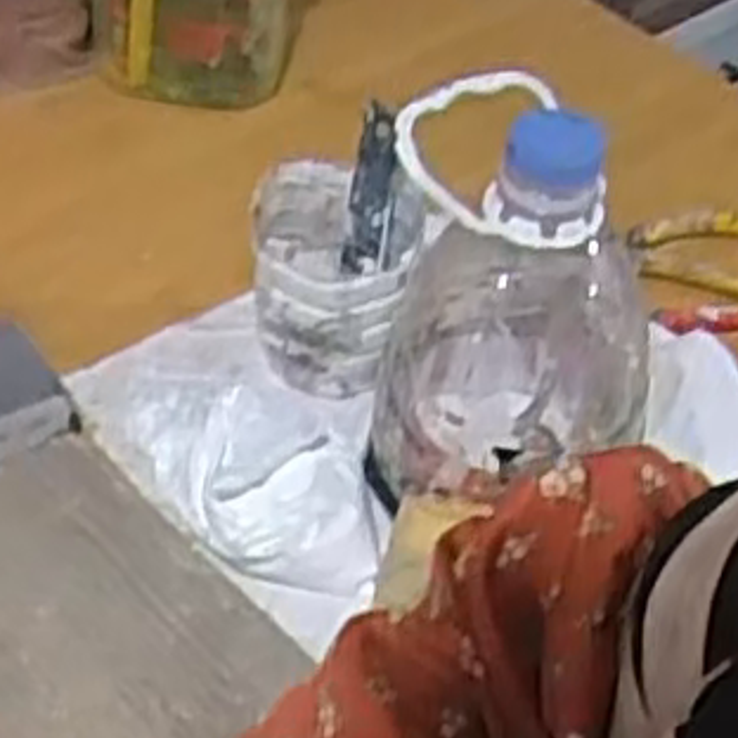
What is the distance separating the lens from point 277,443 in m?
0.590

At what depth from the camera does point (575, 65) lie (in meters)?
0.876

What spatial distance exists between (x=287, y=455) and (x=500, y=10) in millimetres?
438

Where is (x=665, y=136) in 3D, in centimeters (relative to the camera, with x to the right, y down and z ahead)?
(16.1, -12.6, 84.6)

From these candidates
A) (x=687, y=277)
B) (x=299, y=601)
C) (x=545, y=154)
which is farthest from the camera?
(x=687, y=277)

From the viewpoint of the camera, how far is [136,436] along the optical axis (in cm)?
61.4

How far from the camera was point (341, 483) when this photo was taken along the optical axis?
592 millimetres

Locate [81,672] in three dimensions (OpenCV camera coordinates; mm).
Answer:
(-98, 104, 525)

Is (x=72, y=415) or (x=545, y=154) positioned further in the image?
(x=72, y=415)

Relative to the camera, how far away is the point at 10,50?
0.774 m

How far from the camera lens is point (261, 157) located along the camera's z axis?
0.794 metres

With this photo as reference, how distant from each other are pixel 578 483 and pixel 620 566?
25 millimetres

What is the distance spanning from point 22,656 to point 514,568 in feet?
0.802

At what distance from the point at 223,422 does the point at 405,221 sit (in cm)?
12.1

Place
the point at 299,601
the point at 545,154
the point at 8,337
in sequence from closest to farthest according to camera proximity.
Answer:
the point at 545,154
the point at 299,601
the point at 8,337

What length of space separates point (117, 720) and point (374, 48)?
1.572ft

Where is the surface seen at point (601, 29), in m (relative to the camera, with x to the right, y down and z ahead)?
(0.137, -0.199, 0.919)

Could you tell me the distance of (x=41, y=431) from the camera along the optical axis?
1.942 feet

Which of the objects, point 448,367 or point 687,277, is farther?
point 687,277

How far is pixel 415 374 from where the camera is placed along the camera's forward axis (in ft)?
2.023

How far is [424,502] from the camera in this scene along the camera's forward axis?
1.845 ft

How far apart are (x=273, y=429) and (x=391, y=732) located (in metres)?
0.269
